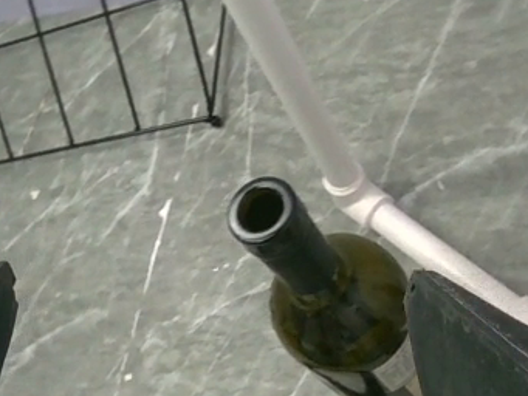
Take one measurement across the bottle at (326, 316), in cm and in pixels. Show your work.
Actual span: about 6.9 cm
Edges: (295, 356), (382, 247)
Span in pixels = sqrt((382 - 295)^2 + (356 - 247)^2) = 139 px
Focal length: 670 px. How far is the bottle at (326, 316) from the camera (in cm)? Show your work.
Depth = focal length * actual span / span in pixels = 670 * 6.9 / 139 = 33.3 cm
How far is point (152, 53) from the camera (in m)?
0.78
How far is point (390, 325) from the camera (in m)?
0.33
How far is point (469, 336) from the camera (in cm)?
10.8
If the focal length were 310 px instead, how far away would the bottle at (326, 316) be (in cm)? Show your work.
Depth = focal length * actual span / span in pixels = 310 * 6.9 / 139 = 15.4 cm
